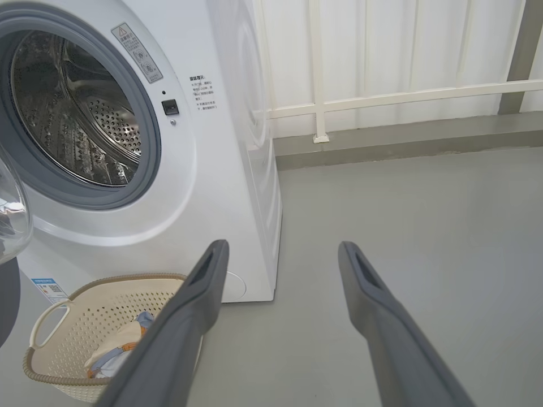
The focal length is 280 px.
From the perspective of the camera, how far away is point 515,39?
999 millimetres

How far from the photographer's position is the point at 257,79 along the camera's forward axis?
24.24 inches

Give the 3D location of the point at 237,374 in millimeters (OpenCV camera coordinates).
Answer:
(-62, 312, 508)

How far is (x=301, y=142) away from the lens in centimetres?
124.7

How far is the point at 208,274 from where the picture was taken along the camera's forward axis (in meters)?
0.079

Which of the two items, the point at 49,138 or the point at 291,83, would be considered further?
the point at 291,83

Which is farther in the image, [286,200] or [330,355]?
[286,200]

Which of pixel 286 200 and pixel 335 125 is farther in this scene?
pixel 335 125

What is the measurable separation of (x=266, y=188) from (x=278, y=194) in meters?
0.255

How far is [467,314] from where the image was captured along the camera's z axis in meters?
0.533

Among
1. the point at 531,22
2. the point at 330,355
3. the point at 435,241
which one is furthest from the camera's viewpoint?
the point at 531,22

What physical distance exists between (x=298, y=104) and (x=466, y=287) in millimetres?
910

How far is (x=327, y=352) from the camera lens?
1.695 ft

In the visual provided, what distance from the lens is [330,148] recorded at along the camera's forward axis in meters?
1.172

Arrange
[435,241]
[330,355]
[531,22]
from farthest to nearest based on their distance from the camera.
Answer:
[531,22] → [435,241] → [330,355]

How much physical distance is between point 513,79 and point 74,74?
1.473 m

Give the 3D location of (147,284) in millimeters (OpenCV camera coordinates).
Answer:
(-258, 169, 586)

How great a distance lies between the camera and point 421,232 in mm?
754

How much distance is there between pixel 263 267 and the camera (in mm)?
552

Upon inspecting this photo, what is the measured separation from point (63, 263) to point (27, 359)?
19.8cm

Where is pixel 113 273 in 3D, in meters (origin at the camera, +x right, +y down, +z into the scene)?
(-0.334, 0.149, 0.595)

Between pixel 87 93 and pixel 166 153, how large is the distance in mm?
367

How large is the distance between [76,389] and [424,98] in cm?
136.5
